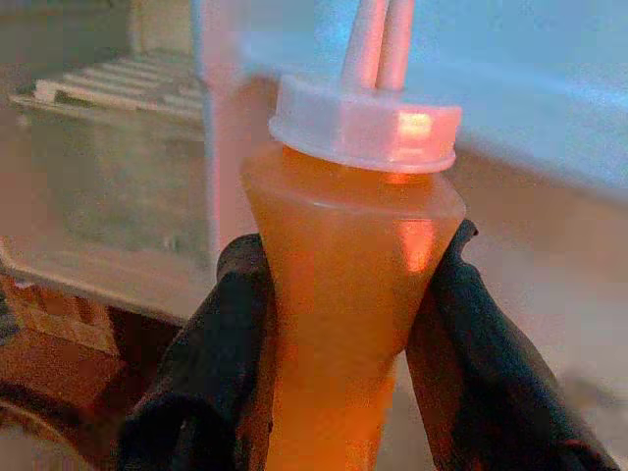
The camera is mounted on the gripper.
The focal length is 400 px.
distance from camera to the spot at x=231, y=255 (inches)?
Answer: 3.1in.
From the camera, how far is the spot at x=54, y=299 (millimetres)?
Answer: Around 648mm.
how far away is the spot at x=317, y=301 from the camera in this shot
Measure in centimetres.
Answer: Its depth is about 7.2cm.
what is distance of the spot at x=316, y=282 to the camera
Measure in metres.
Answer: 0.070m, roughly.
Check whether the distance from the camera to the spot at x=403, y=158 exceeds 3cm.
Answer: yes
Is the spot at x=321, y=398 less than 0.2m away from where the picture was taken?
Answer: yes
